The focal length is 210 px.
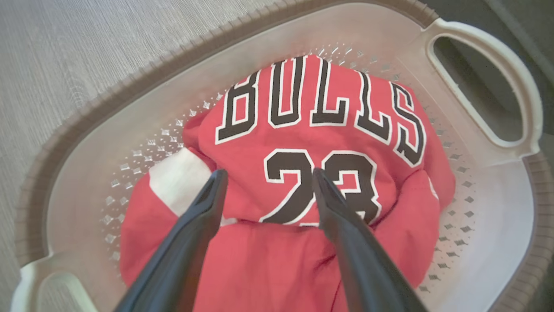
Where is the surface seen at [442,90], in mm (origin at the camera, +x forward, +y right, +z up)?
(165, 135, 47)

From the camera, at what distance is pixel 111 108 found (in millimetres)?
111

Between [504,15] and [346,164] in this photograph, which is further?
[504,15]

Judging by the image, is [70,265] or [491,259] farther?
[491,259]

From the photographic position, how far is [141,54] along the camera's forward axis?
0.931 feet

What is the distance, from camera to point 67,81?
0.265 metres

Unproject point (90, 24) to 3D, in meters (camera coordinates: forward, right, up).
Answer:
(0.284, -0.259, 0.175)

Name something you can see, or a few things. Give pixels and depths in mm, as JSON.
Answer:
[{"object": "plain red garment", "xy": [259, 273], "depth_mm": 148}, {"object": "jersey", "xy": [320, 126], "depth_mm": 151}, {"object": "basket", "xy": [108, 104], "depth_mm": 109}]

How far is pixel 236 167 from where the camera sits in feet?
0.464

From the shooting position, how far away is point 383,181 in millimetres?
157

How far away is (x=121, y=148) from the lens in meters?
0.128

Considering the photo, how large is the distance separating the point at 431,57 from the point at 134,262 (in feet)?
0.858

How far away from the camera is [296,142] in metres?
0.151

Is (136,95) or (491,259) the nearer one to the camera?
(136,95)

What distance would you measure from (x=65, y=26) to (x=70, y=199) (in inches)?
12.45

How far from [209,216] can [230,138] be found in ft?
0.228

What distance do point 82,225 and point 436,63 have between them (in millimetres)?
265

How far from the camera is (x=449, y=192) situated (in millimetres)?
173
